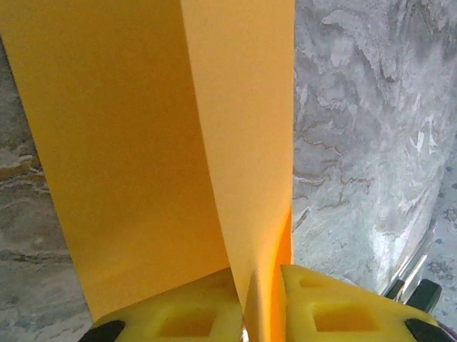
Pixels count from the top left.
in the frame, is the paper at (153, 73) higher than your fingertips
Yes.
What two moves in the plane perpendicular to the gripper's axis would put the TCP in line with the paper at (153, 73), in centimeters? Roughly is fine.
Move the gripper 3 centimeters left and 5 centimeters up.
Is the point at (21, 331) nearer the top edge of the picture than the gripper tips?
No.
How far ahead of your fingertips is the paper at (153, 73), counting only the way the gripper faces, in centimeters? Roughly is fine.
The paper at (153, 73): 2 centimeters.
